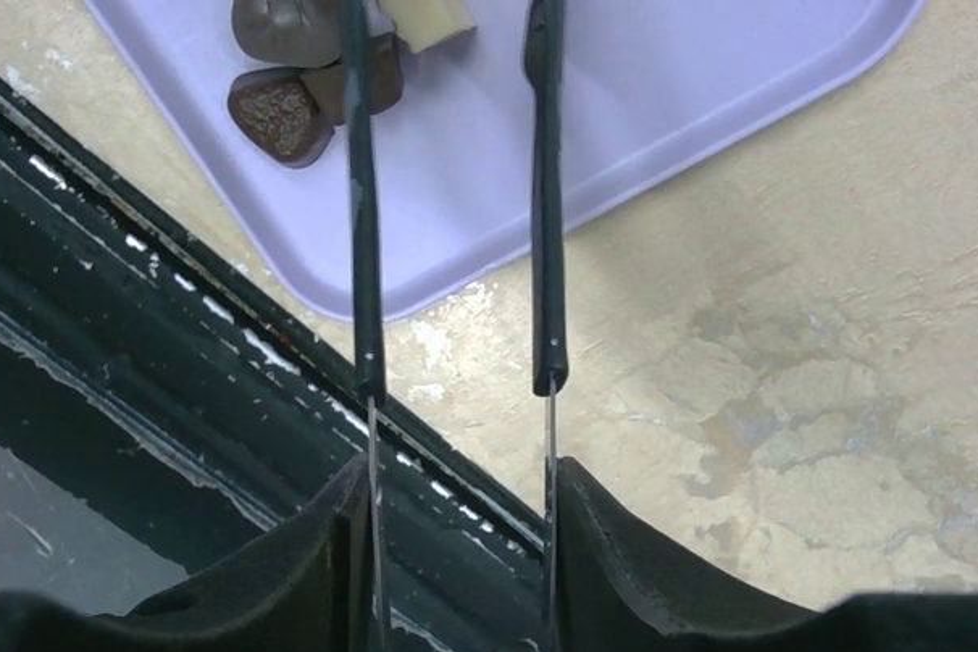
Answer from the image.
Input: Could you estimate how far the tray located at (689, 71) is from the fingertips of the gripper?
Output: About 0.149 m
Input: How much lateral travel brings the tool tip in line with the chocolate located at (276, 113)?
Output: 0.058 m to the left
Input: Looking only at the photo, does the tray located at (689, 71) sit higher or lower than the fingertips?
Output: Higher
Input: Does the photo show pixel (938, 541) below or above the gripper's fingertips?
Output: Below
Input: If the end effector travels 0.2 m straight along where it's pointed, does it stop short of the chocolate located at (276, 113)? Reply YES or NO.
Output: NO
